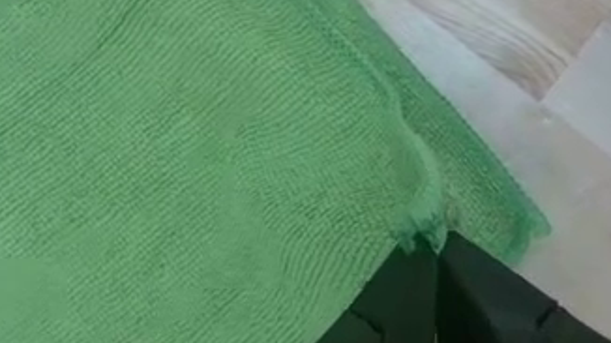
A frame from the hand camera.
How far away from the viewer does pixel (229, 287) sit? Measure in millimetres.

The camera sees pixel (229, 287) at a depth of 185 mm.

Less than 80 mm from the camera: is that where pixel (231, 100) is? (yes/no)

no

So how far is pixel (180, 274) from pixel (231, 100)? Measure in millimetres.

The straight-line distance between pixel (180, 274) and pixel (231, 100) is 54 mm.

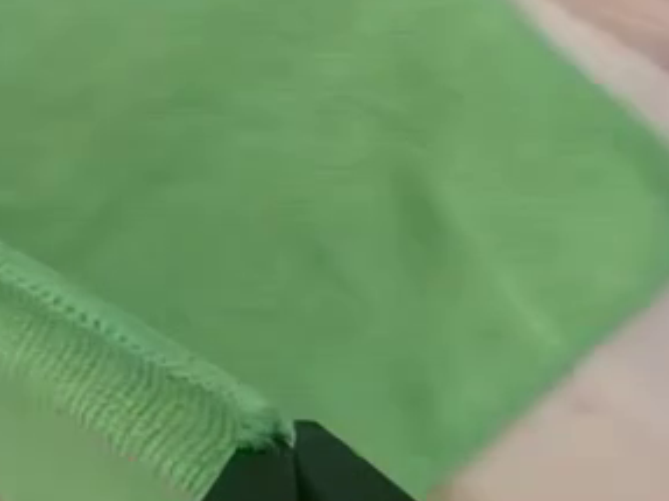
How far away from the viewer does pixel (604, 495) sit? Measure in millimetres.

The camera sees pixel (604, 495) at a depth of 221 mm.

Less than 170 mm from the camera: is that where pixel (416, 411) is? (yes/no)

no

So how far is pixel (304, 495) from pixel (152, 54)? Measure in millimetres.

The straight-line distance between pixel (304, 495) and pixel (152, 54) is 222 mm.

